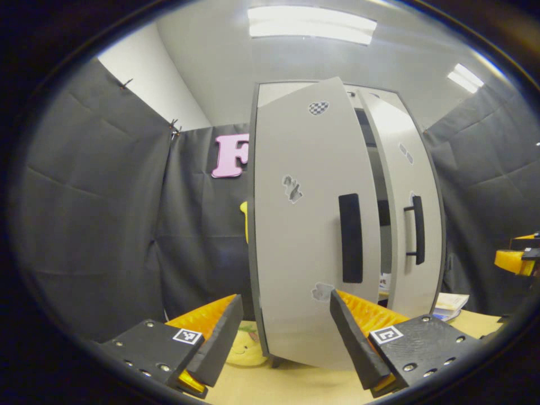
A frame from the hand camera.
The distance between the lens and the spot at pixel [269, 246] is 0.388 m.
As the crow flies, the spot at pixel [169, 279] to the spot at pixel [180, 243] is 0.271 m.
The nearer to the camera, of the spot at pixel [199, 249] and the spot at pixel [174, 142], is the spot at pixel [199, 249].
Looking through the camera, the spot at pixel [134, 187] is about 0.800 m away.
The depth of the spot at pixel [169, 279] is 0.868 m.
